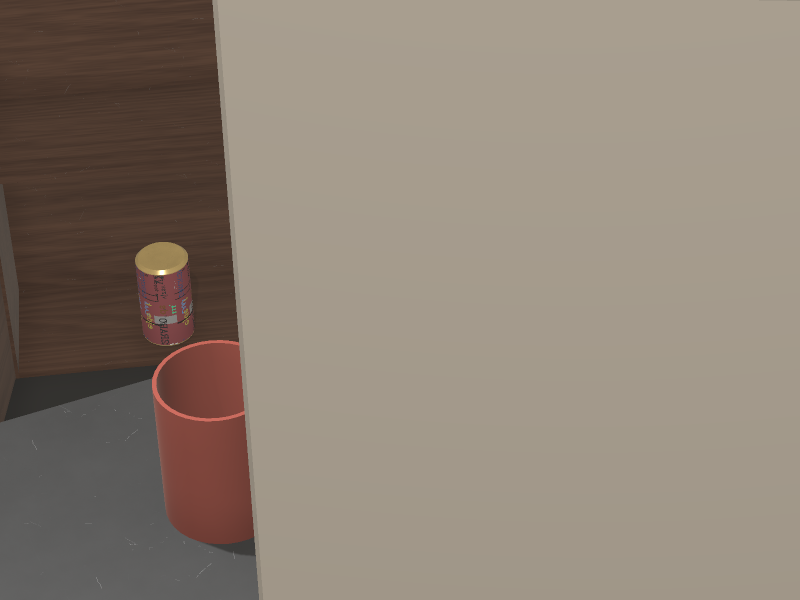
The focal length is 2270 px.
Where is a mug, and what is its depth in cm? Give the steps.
Position in the image: (204, 445)
Edge pixels: (194, 344), (209, 542)
Span in the image = √((209 - 194)² + (542 - 344)²) = 199 px
True span ≈ 13.7 cm
Depth = focal length × true span / span in the image = 2270 × 13.7 / 199 = 156.3 cm
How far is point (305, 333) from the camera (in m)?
1.029
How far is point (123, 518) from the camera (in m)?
1.590
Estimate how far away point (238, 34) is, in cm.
93.0
